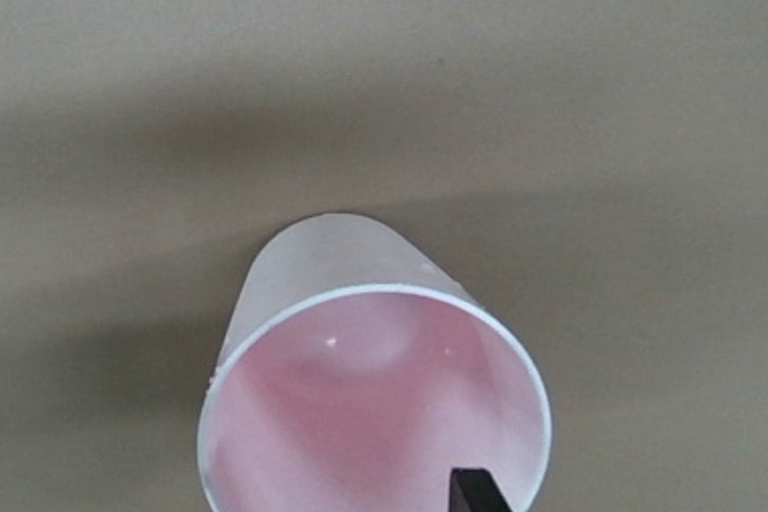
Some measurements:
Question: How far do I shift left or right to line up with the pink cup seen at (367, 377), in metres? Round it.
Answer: 0.04 right

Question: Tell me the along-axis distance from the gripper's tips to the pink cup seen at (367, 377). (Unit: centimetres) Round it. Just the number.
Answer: 7

